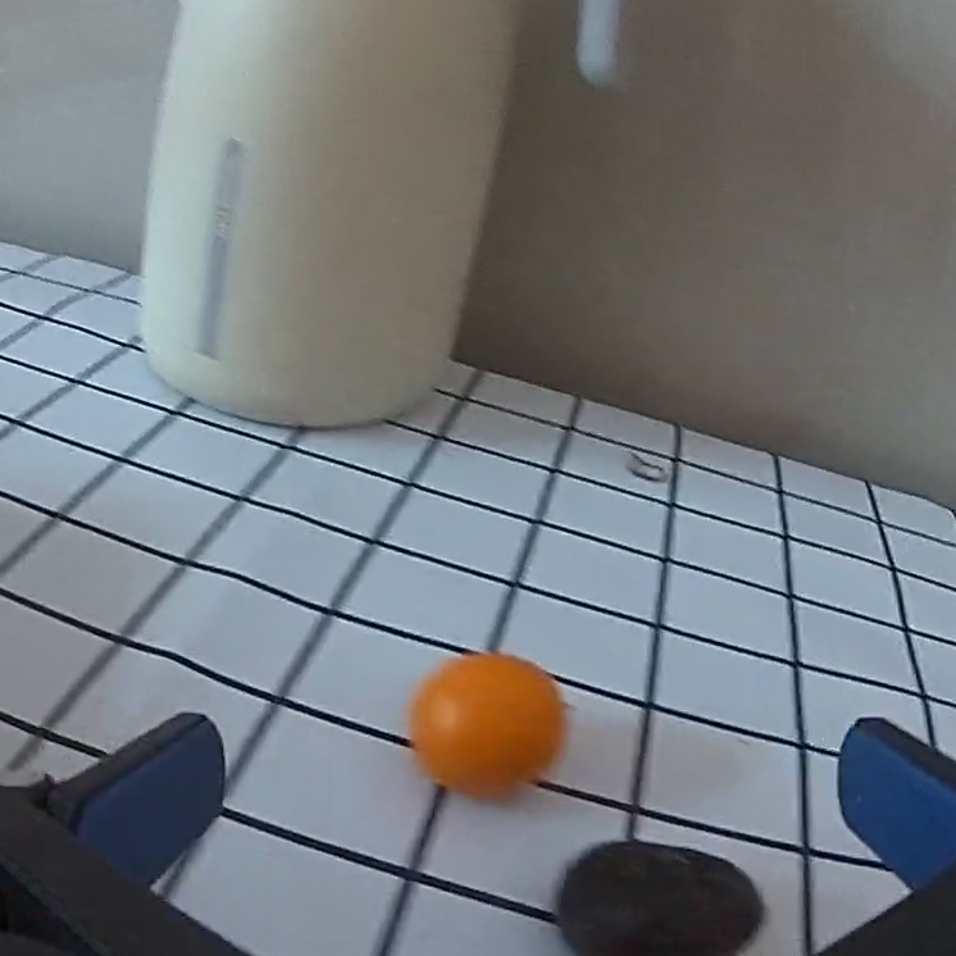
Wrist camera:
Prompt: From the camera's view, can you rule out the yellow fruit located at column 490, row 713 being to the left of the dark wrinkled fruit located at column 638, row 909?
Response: no

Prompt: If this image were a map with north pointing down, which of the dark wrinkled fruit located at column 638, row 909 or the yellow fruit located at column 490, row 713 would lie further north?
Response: the dark wrinkled fruit

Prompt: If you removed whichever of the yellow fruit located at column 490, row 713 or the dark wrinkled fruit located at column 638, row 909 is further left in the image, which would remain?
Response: the dark wrinkled fruit

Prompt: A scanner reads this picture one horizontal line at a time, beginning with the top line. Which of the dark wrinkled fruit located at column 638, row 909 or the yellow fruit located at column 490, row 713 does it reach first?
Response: the yellow fruit

